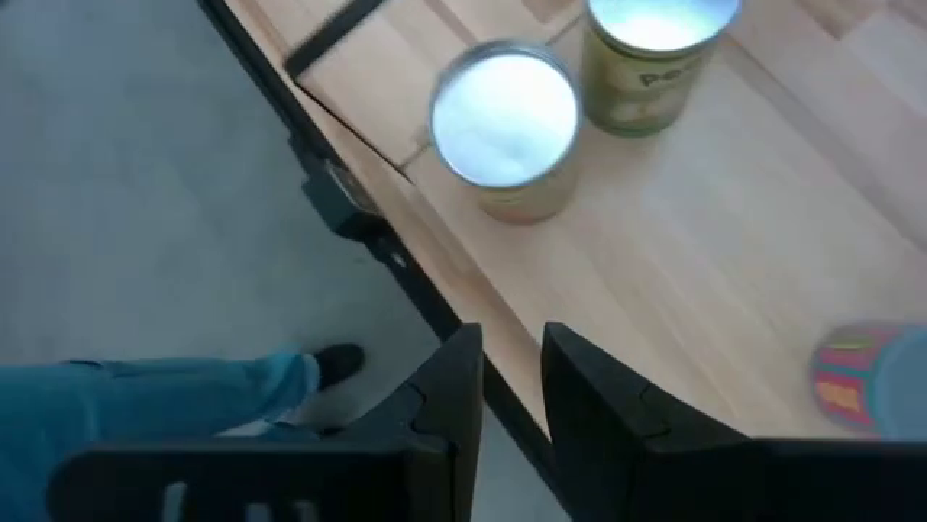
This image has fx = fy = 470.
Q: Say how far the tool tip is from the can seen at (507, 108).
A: 13.3 cm.
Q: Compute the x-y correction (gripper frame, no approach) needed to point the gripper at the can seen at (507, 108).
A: 0.5 cm right and 4.7 cm up.
